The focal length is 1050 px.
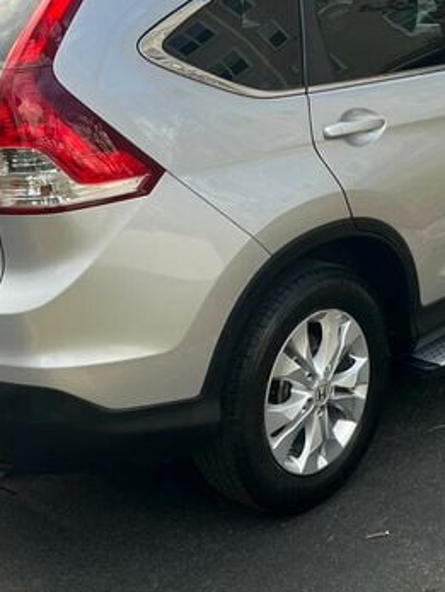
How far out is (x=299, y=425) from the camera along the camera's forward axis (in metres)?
3.18

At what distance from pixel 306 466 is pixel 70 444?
2.86 ft

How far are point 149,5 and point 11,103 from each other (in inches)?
18.5

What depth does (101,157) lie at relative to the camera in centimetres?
256

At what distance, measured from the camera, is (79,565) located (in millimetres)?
3145

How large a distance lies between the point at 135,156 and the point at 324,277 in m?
0.78

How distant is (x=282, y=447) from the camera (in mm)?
3155

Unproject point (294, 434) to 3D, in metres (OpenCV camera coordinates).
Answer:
(0.22, 0.41, 3.18)

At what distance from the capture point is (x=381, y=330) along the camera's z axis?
11.2 feet

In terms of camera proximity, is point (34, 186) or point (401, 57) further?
point (401, 57)

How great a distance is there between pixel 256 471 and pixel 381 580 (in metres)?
0.46

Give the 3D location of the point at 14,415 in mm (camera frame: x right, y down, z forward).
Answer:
(-514, 294, 2622)

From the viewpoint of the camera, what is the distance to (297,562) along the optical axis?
10.2ft

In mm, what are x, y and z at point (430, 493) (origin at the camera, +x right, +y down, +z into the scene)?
(675, 639, 3435)

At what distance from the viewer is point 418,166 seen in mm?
3346

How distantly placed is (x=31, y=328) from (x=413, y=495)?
59.0 inches

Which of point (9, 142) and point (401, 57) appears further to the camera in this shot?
point (401, 57)

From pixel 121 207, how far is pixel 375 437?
5.35 feet

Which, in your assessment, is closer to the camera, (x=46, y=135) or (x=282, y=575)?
(x=46, y=135)

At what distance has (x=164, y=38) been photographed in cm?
273

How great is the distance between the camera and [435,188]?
11.2 feet
